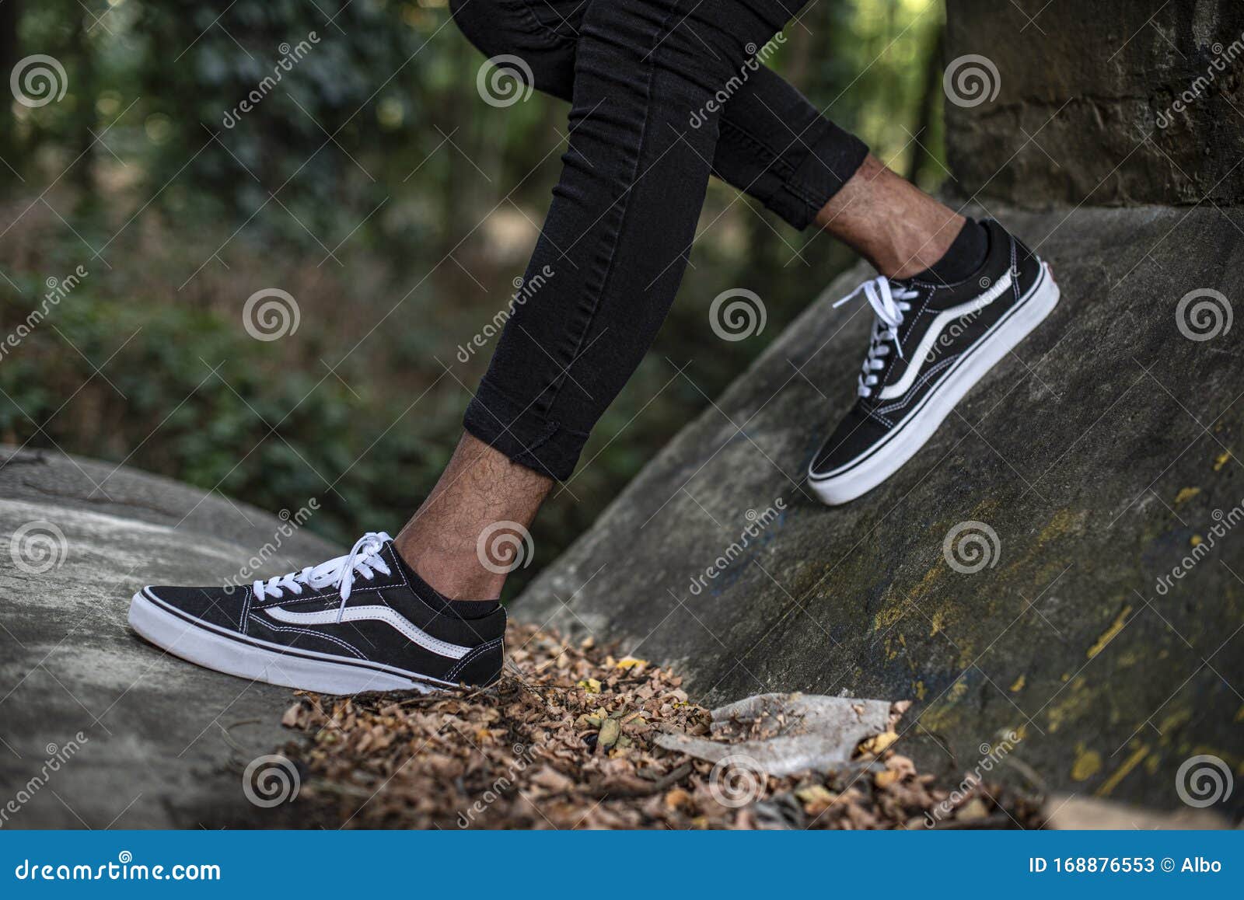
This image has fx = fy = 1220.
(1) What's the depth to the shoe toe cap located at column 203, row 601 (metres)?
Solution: 0.960 meters.
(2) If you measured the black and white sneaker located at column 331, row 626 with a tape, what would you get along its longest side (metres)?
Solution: 0.288 meters.
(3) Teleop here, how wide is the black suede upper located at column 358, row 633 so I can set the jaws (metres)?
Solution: 0.096 meters.
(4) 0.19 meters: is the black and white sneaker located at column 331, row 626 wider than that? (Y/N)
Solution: N.
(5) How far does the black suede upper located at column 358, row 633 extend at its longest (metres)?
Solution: 0.278 meters.
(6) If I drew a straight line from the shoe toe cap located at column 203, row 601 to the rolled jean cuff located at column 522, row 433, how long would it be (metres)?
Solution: 0.291 meters.
